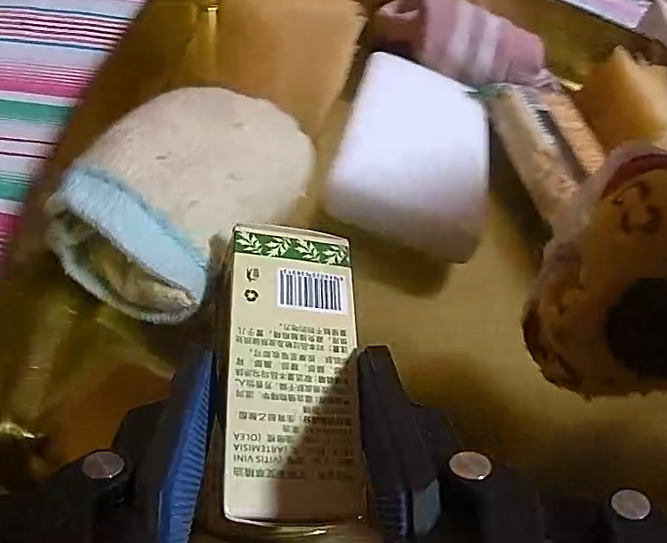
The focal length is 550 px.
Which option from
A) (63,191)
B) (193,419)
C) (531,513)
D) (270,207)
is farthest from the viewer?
(270,207)

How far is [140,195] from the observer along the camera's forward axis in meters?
0.126

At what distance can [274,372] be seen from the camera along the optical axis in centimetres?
11.5

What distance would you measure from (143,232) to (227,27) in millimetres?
92

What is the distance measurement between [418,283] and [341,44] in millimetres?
92

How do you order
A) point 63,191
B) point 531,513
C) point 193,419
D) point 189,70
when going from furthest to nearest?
point 189,70 > point 63,191 > point 193,419 > point 531,513

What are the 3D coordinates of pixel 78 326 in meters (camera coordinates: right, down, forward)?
(-0.075, 0.018, 0.151)

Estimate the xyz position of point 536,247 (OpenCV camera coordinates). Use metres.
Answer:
(0.084, -0.008, 0.214)

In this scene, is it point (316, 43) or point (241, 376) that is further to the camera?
point (316, 43)

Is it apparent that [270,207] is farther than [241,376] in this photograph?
Yes

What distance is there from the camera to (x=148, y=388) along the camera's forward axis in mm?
149

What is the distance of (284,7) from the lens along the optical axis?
179mm

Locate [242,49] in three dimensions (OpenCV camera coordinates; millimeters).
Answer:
(-31, -77, 177)

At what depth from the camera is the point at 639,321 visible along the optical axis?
0.101 meters

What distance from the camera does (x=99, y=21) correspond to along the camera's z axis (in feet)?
0.793

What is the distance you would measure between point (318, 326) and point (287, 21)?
0.114 m

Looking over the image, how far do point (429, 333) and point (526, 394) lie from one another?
0.041 m

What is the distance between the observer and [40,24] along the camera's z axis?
23.1cm

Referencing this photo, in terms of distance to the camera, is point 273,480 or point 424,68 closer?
point 273,480

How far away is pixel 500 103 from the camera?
222mm

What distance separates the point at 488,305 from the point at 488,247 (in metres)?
0.027

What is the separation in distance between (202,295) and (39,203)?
0.047 meters

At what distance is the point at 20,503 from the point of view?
7.1 centimetres
